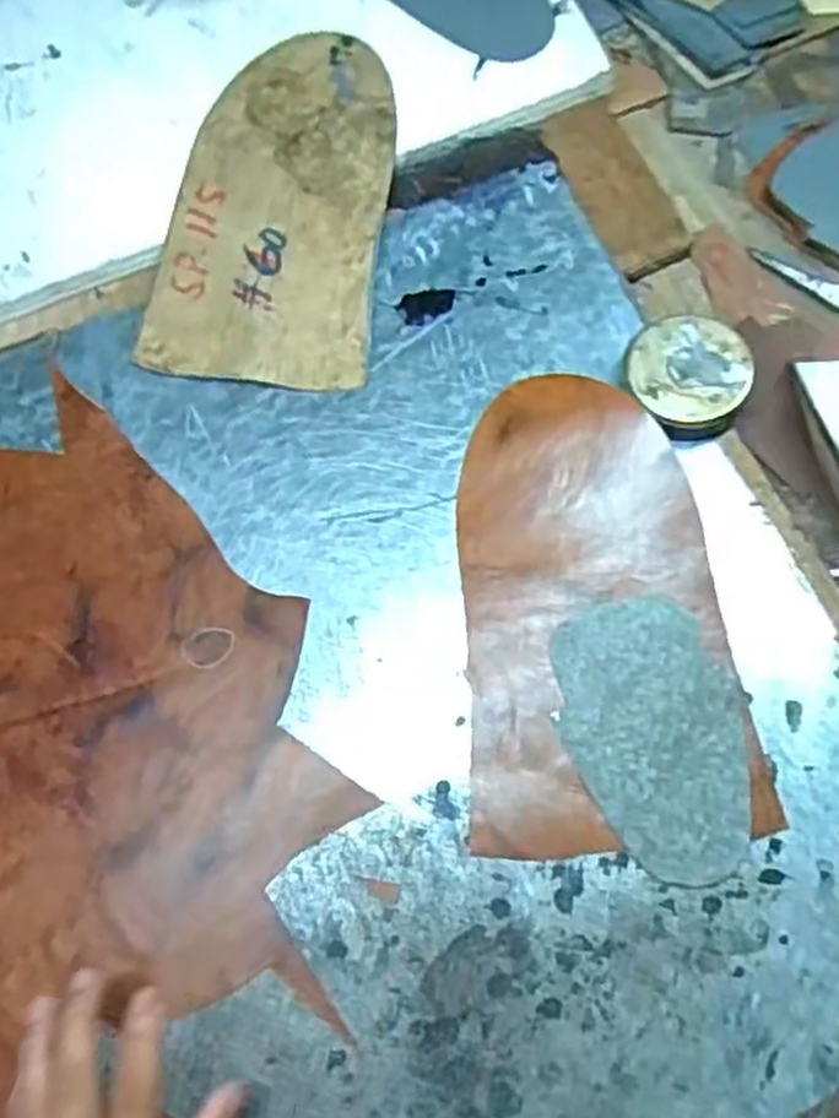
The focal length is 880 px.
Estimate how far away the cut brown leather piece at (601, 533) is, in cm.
50.8
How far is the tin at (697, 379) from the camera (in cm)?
55.0
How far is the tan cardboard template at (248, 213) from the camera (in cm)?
61.0
